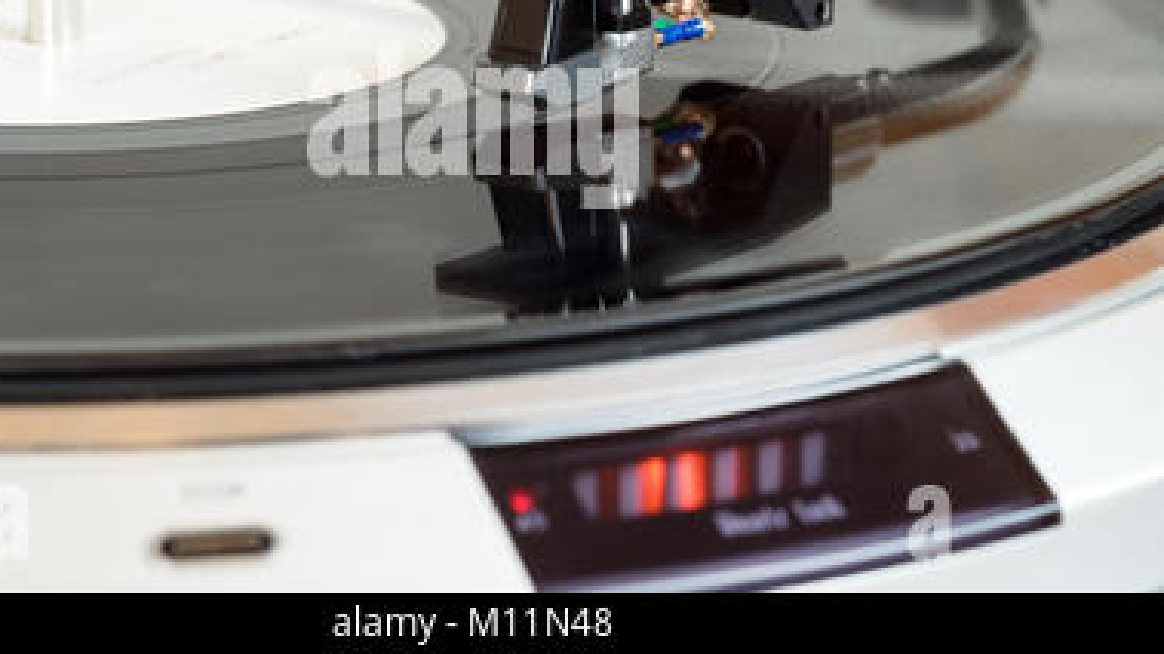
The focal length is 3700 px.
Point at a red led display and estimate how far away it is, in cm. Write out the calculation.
Location: (701, 477)
Edge pixels: (514, 508), (824, 459)
Span in pixels = √((824 - 514)² + (508 - 459)²) = 314 px
Physical span ≈ 3.3 cm
Distance = focal length · physical span / span in pixels = 3700 · 3.3 / 314 = 38.9 cm
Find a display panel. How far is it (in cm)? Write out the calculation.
Location: (772, 492)
Edge pixels: (508, 517), (1030, 468)
Span in pixels = √((1030 - 508)² + (517 - 468)²) = 524 px
Physical span ≈ 5.5 cm
Distance = focal length · physical span / span in pixels = 3700 · 5.5 / 524 = 38.8 cm
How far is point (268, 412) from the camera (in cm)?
37.3
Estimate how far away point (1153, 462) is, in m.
0.401
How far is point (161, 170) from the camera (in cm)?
43.7
